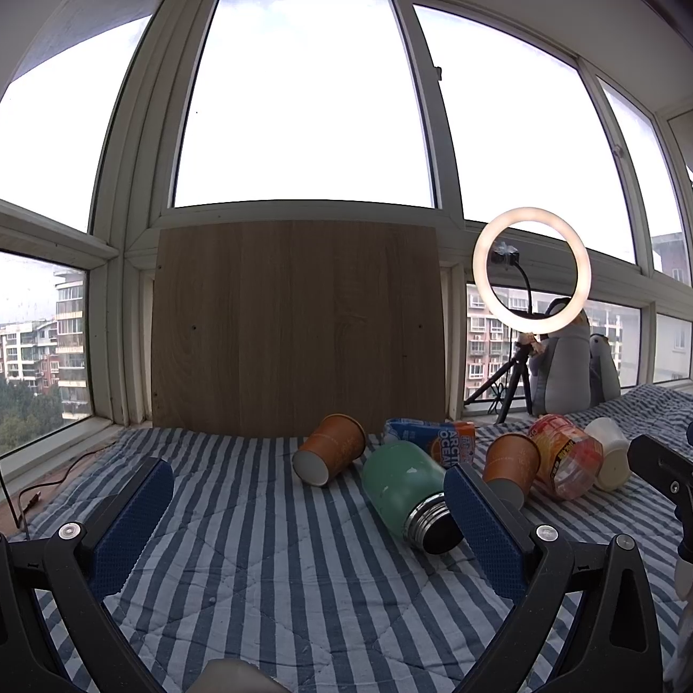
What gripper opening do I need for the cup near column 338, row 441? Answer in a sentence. My estimate is 0.059 meters.
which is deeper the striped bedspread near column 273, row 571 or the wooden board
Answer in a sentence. The wooden board is farther.
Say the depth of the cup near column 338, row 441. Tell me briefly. Roughly 0.397 meters from the viewpoint.
